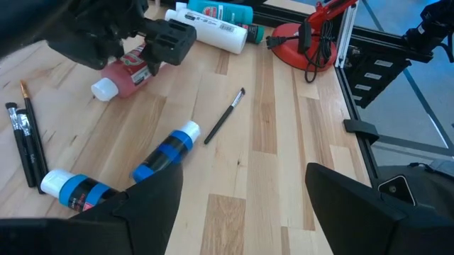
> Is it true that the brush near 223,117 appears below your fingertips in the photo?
no
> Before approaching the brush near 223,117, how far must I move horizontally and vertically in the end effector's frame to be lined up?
left 18 mm / down 47 mm
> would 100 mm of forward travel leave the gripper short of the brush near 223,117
yes
